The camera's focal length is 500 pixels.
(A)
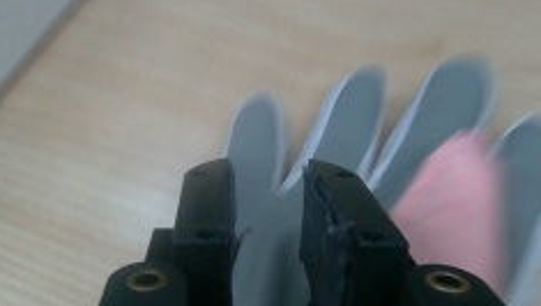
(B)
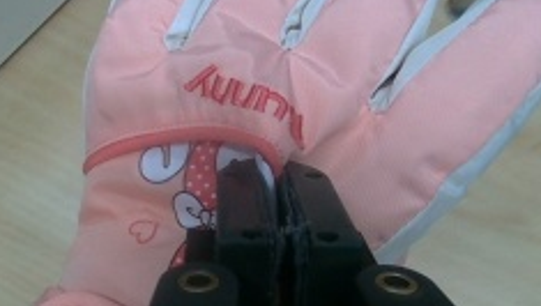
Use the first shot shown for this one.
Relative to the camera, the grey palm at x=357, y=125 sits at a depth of 7.3 inches.
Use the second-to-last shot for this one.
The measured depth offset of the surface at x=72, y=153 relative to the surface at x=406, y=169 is 1.9 inches.
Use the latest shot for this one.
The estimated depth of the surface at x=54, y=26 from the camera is 12.8 inches.
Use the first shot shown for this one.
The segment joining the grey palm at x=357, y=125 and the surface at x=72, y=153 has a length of 4.9 inches.
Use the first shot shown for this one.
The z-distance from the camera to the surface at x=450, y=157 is 6.6 inches.
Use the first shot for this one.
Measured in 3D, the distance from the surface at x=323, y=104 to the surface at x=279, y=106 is 0.8 inches.
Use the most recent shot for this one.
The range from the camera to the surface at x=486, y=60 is 5.2 inches.
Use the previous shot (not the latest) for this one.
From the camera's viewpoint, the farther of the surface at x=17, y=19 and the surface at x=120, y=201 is the surface at x=17, y=19.
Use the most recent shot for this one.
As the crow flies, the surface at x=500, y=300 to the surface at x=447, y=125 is 7.4 inches.
